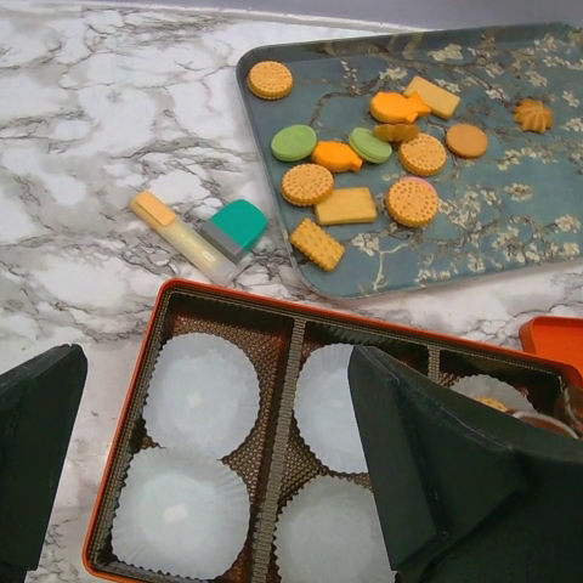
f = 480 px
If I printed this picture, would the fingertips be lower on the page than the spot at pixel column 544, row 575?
no
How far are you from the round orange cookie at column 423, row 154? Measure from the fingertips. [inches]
16.0 inches
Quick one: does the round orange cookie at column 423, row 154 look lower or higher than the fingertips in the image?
higher
